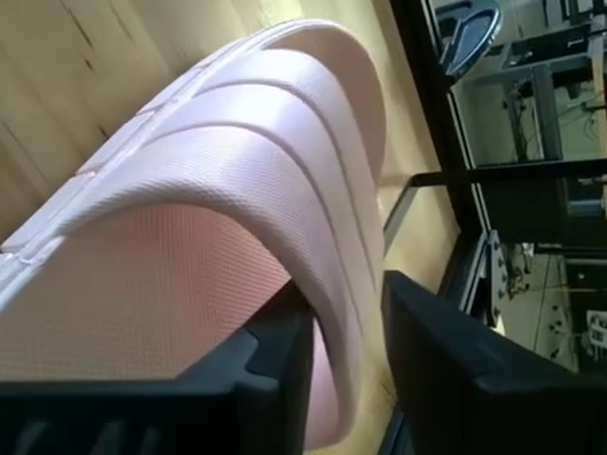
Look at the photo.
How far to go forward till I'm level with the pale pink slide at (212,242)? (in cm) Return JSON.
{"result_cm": 4.4}

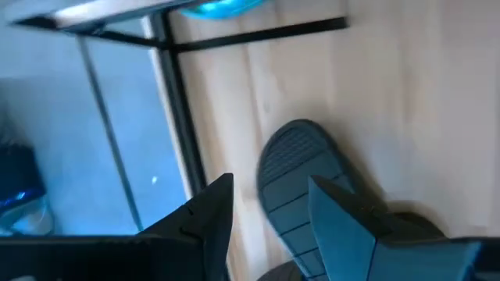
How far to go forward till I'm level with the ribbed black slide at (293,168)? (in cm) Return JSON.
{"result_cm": 13.9}

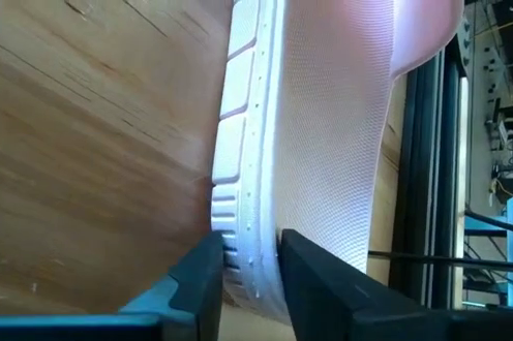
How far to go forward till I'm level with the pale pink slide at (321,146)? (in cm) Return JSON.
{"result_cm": 5.3}

